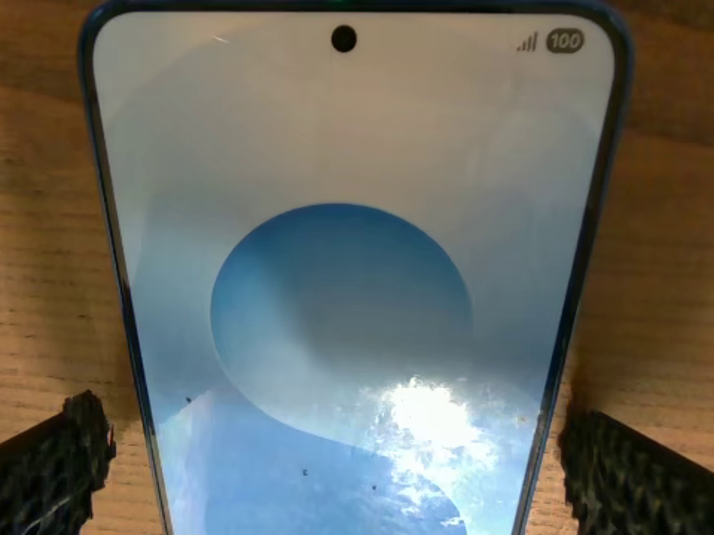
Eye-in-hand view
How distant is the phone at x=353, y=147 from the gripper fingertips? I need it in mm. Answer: About 57 mm.
